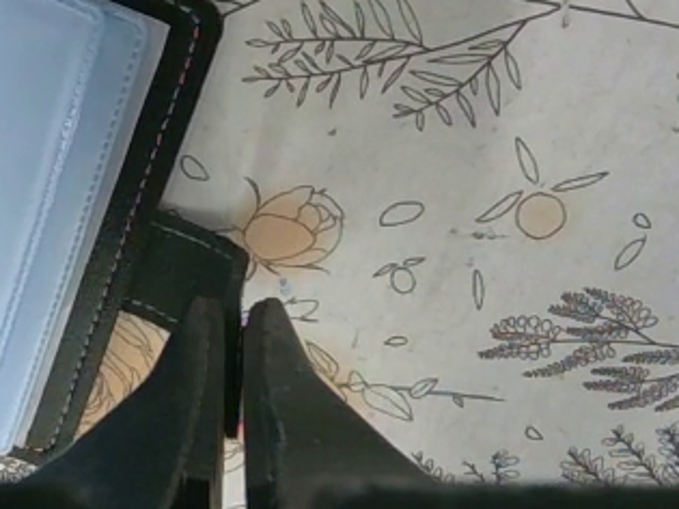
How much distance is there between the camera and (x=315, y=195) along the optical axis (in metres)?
0.175

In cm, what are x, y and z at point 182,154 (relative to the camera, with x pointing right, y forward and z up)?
(-2.9, 17.0, 1.9)

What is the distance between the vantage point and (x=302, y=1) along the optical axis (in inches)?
6.26

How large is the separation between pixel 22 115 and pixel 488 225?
8.8 centimetres

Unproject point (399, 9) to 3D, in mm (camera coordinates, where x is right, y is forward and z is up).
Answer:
(10, 160, 42)

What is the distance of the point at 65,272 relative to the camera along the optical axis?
0.572 feet

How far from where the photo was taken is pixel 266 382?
0.104m

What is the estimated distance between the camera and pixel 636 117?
0.170 meters

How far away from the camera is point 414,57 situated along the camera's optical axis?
0.164 meters

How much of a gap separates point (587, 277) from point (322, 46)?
6.8 cm

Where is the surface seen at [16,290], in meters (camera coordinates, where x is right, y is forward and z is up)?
(-0.064, 0.178, -0.007)

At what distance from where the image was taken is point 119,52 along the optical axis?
0.522 feet

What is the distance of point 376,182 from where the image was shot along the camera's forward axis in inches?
6.85

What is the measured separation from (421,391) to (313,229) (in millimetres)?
42

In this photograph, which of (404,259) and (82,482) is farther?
(404,259)

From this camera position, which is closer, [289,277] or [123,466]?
[123,466]

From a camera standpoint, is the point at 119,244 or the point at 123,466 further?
the point at 119,244

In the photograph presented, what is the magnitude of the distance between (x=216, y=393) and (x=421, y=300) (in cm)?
8.8

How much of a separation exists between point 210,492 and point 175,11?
0.339 ft

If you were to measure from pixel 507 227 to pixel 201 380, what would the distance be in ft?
0.292

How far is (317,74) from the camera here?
16.5cm
